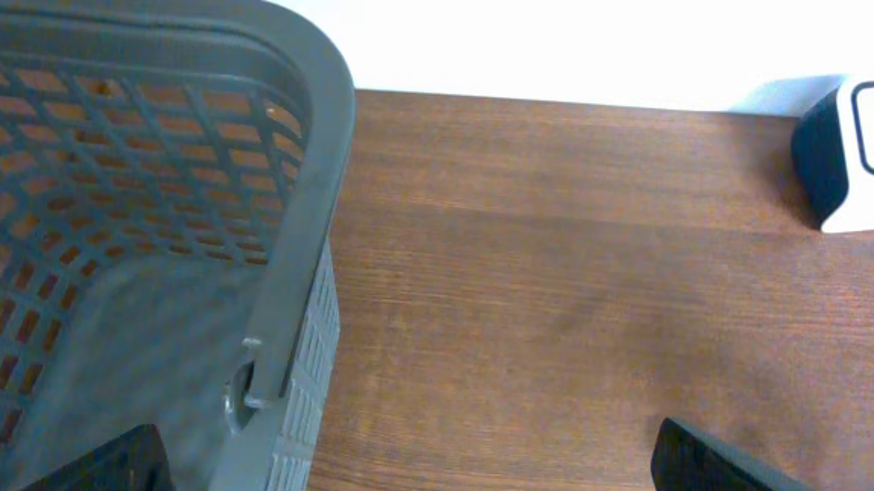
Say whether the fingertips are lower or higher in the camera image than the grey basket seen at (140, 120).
lower
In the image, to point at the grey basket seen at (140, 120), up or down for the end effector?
up
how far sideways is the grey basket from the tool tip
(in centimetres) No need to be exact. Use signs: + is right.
-17
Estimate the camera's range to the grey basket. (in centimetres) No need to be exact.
30
